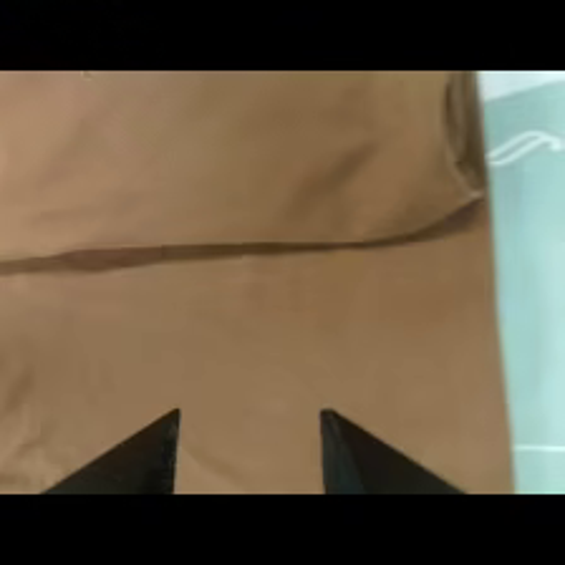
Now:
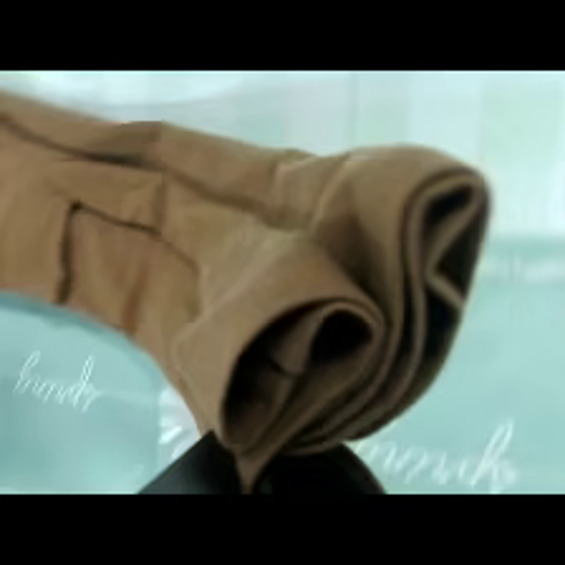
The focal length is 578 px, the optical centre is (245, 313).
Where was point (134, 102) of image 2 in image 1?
out of view
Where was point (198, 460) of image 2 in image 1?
on the gripper
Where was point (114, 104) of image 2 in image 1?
out of view
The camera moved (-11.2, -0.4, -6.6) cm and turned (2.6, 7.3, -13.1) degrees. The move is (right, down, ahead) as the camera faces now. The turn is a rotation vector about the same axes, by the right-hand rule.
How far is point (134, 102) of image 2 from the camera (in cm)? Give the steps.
Match in image 1: out of view, so can't triangulate
Estimated depth ≈ 43.6 cm
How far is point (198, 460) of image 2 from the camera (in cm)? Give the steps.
Match in image 1: it moves with the camera, so can't triangulate
Estimated depth ≈ 14.8 cm
